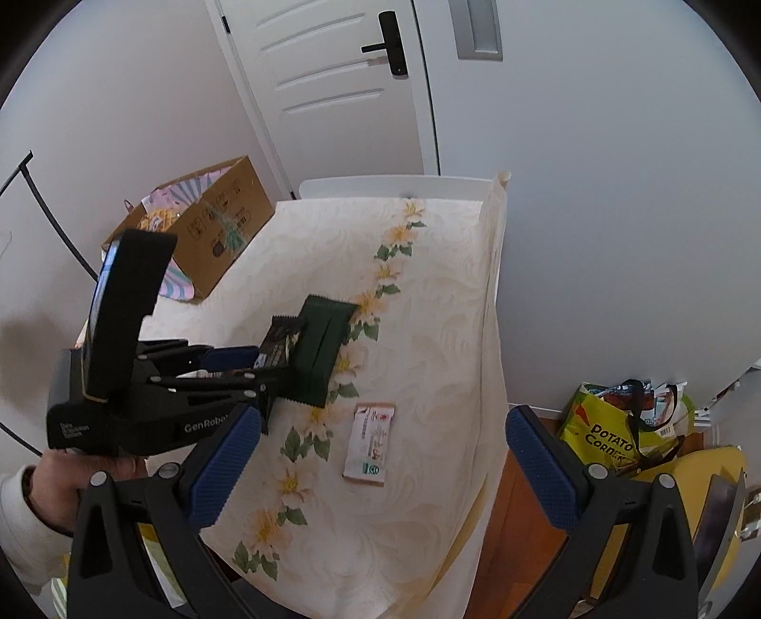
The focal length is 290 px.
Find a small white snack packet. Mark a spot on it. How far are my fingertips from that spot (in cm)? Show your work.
Where the fingertips would meet: at (384, 402), depth ≈ 12.9 cm
Small white snack packet: at (368, 441), depth ≈ 17.3 cm
Ahead = object depth - fingertip depth = 17.3 - 12.9 = 4.4 cm
Right of the fingertips ≈ -0.9 cm
Down from the fingertips ≈ 3.8 cm
Total distance = √(ahead² + right² + down²) = √(4.4² + (-0.9)² + 3.8²) = 5.9 cm
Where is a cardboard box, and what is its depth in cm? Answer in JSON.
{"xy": [218, 226], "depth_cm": 28.5}
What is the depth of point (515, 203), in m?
0.305
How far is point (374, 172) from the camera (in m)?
1.185
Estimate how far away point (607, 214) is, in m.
0.255
